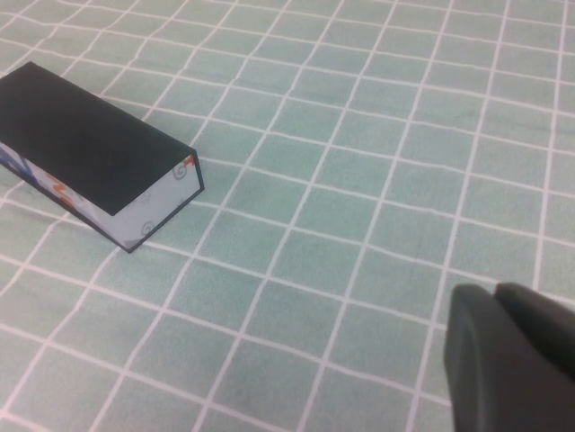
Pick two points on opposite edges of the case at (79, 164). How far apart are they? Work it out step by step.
Actual size ≈ 7.6 cm
Edge pixels: (54, 202), (119, 109)
Size in the image = √((119 - 54)² + (202 - 109)²) = 113 px
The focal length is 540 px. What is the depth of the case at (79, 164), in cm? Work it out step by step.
Distance = focal length × actual size / size in the image = 540 × 7.6 / 113 = 36.3 cm
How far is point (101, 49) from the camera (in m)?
0.488
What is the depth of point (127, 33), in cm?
50.3
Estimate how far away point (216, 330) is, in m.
0.306
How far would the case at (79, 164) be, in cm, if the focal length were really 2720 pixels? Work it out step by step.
Distance = focal length × actual size / size in the image = 2720 × 7.6 / 113 = 182.9 cm
